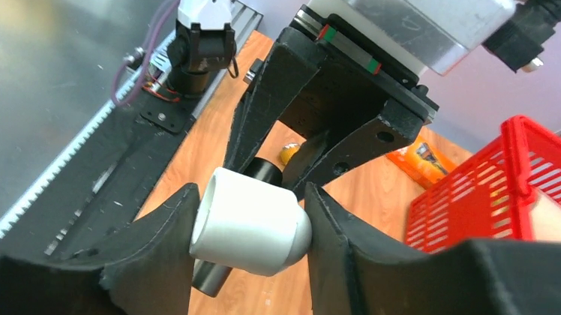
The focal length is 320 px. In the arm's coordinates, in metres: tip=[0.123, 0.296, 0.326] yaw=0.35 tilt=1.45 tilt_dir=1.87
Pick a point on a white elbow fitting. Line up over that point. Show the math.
White elbow fitting: at (251, 220)
Spot straight below the gripper: (150, 296)
Offset right in the image ≈ -0.005 m, after correcting for the viewing angle (in raw pixels, the point is right of the landing spot)
Offset up in the image ≈ -0.023 m, after correcting for the viewing angle (in raw pixels, the point is above the landing spot)
Image right, in the arm's axes = (cos(yaw), sin(yaw)) = (cos(0.35), sin(0.35)) = (0.939, 0.343)
Image up, in the arm's axes = (-sin(yaw), cos(yaw)) = (-0.343, 0.939)
Move = offset right × image right + offset up × image up = -0.005 × (0.939, 0.343) + (-0.023) × (-0.343, 0.939) = (0.003, -0.023) m
New position = tip + move = (0.123, 0.296) + (0.003, -0.023) = (0.126, 0.273) m
Length of the move = √(0.003² + (-0.023)²) = 0.023 m
Lined up already (within 0.02 m)? 0.023 ≥ 0.02, so no
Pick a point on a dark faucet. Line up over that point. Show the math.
Dark faucet: at (211, 277)
Spot straight below the gripper: (150, 296)
Offset right in the image ≈ -0.002 m
Offset up in the image ≈ -0.031 m, after correcting for the viewing angle (in raw pixels, the point is above the landing spot)
Image right, in the arm's axes = (cos(yaw), sin(yaw)) = (cos(0.35), sin(0.35)) = (0.939, 0.343)
Image up, in the arm's axes = (-sin(yaw), cos(yaw)) = (-0.343, 0.939)
Move = offset right × image right + offset up × image up = -0.002 × (0.939, 0.343) + (-0.031) × (-0.343, 0.939) = (0.009, -0.030) m
New position = tip + move = (0.123, 0.296) + (0.009, -0.030) = (0.132, 0.266) m
Length of the move = √(0.009² + (-0.030)²) = 0.031 m
Lined up already (within 0.02 m)? 0.031 ≥ 0.02, so no
